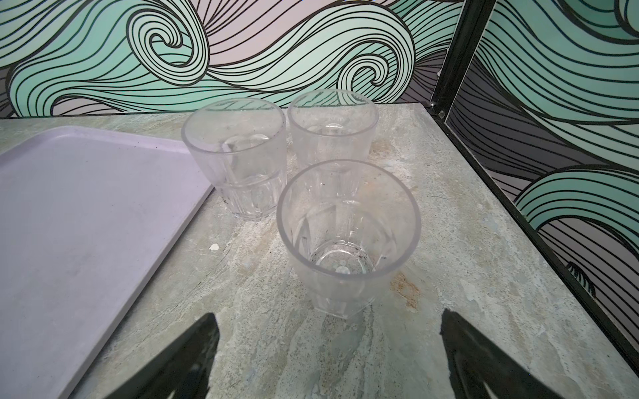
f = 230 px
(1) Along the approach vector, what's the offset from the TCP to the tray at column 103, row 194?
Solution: 16.8 cm.
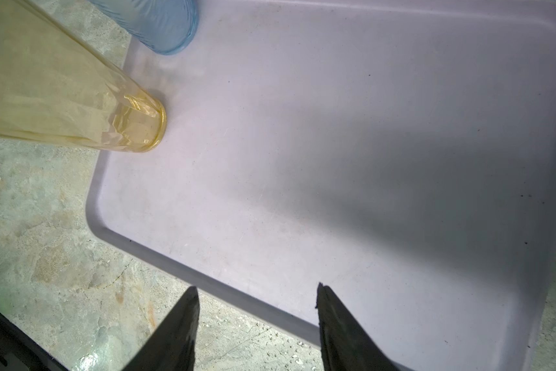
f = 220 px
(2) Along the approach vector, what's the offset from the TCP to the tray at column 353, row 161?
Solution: 10.4 cm.
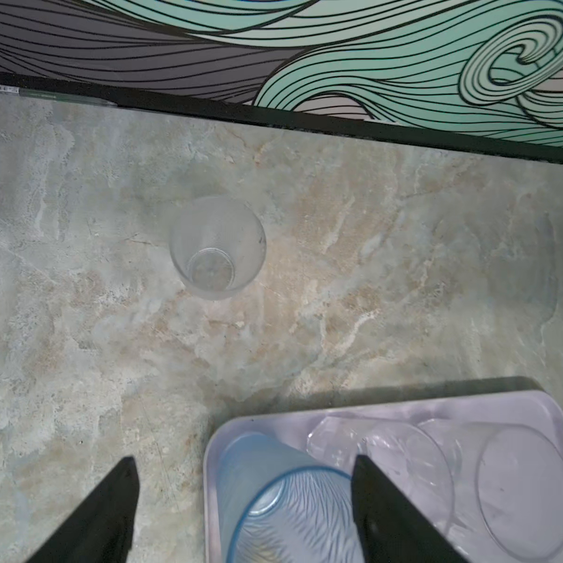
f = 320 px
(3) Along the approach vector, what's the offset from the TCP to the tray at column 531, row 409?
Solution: 18.6 cm.
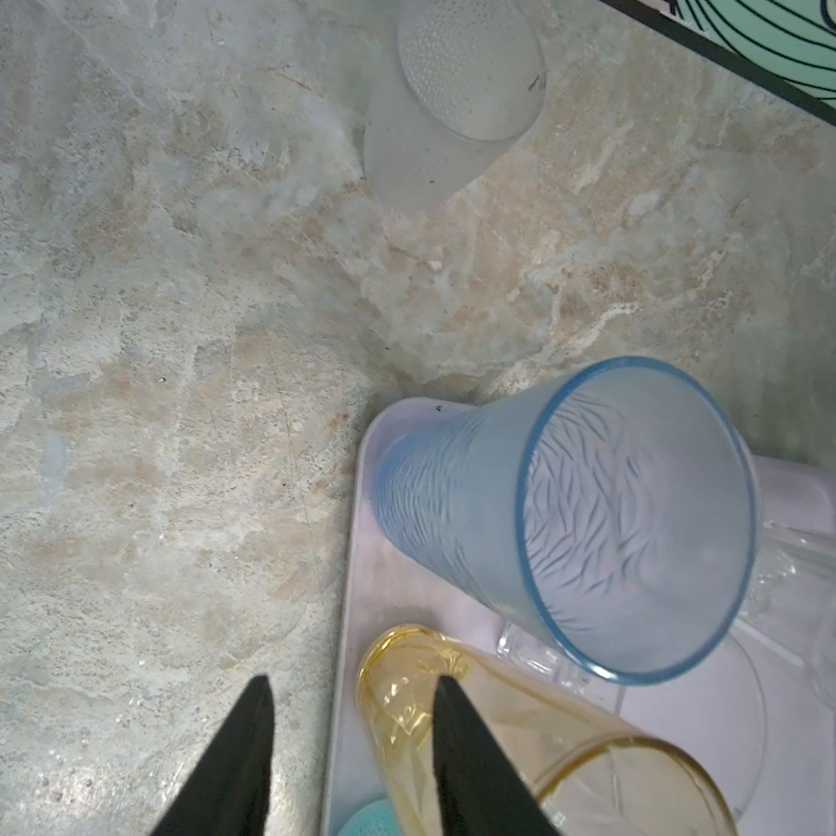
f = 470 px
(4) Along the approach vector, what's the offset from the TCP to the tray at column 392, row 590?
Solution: 12.9 cm.
